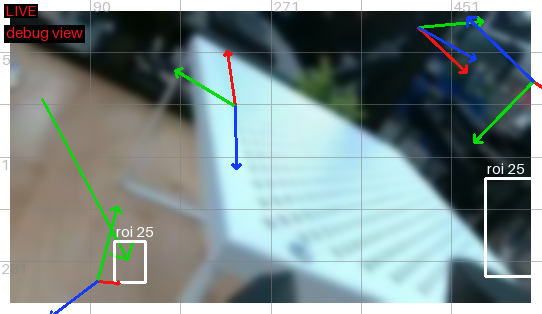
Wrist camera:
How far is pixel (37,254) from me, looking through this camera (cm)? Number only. 36.2
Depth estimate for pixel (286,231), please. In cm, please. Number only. 20.8
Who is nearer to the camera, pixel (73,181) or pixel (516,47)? pixel (73,181)
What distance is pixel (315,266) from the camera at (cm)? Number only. 19.7
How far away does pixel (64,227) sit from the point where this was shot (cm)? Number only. 40.2
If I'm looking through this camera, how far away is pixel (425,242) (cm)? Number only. 30.6
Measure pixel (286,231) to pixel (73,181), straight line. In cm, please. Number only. 31.2
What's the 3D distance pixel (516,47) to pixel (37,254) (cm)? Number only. 450.6
